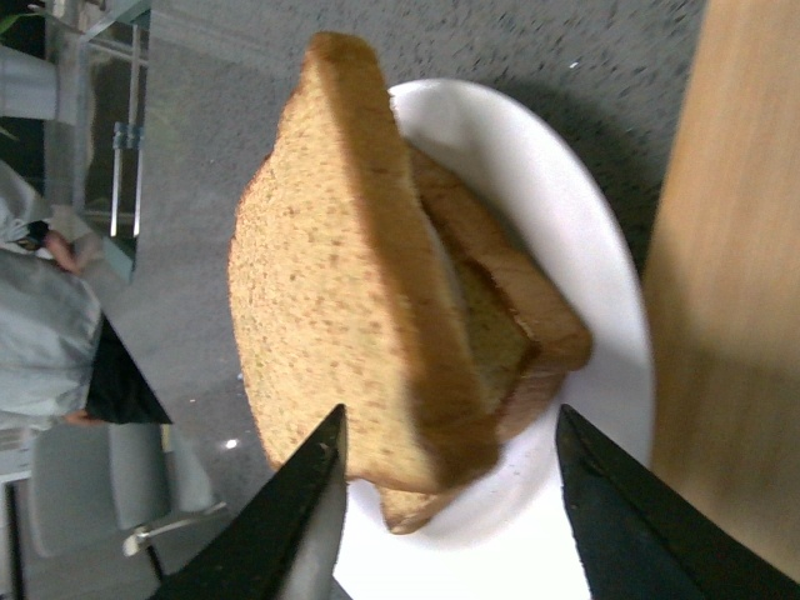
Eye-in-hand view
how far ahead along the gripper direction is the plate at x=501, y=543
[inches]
0.6in.
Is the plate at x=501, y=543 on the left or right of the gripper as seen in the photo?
Right.
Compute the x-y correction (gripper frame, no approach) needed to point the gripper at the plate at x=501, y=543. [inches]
0.9in to the right; 2.5in down.
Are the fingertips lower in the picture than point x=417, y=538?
No.
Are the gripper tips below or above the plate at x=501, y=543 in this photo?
Above.
